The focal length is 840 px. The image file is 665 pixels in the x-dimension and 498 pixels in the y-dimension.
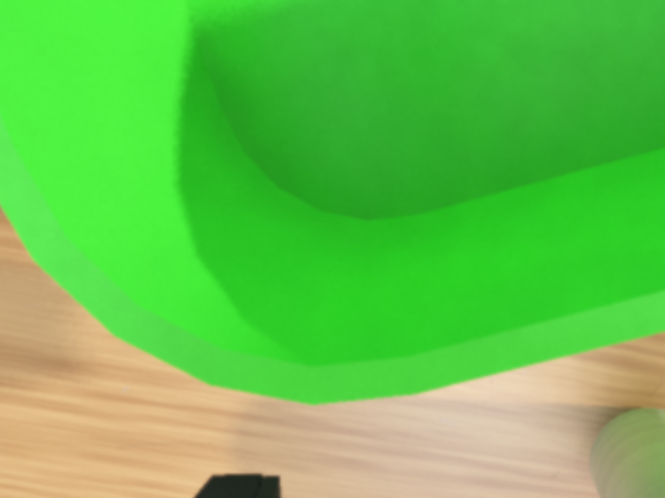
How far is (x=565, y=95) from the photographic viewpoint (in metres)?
0.16

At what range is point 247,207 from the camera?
0.14m

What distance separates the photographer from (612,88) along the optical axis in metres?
0.16

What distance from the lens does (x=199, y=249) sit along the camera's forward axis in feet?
0.36

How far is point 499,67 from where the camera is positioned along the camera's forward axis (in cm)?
15.8

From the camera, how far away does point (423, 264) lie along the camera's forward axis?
0.12m

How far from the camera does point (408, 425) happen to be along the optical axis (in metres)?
0.18

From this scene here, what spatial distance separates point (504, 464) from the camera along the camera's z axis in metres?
0.18
